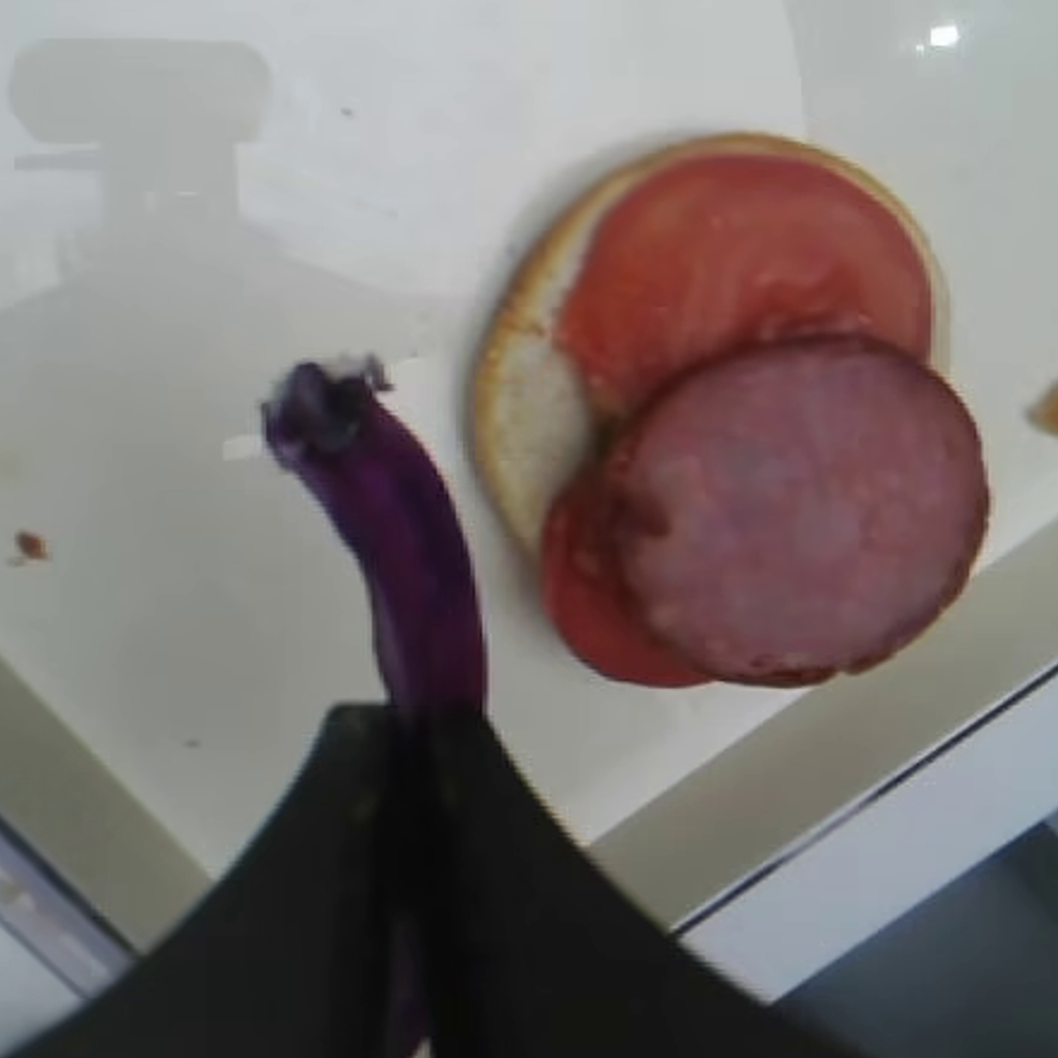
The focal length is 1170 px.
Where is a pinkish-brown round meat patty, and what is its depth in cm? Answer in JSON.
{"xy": [800, 493], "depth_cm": 19.0}
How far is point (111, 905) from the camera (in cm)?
20.9
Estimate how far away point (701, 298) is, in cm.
19.1
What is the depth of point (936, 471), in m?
0.19
